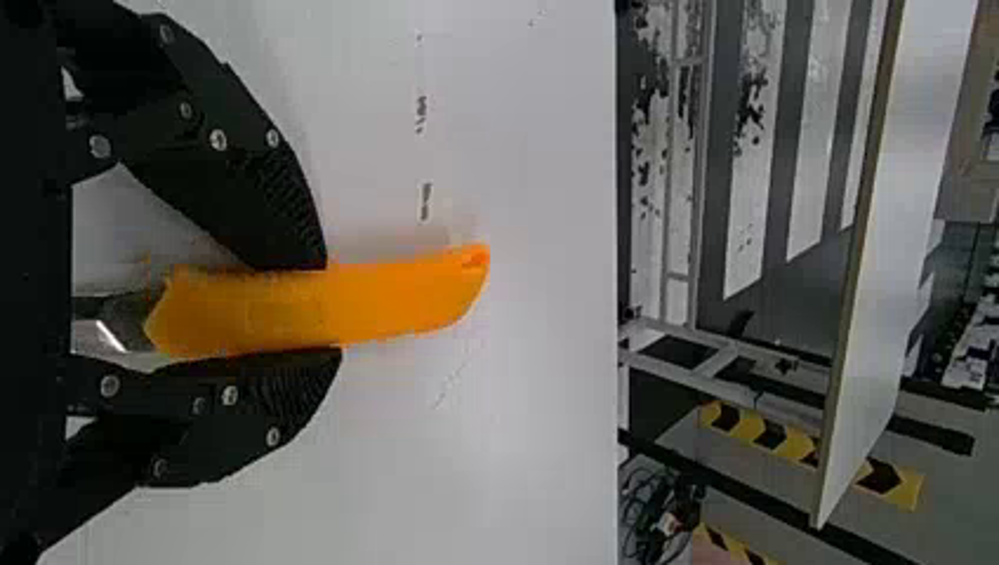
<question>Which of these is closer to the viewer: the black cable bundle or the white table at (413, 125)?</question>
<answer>The white table is closer to the camera.</answer>
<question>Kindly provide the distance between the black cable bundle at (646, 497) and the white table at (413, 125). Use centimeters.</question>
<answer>My estimate is 211.9 cm.</answer>
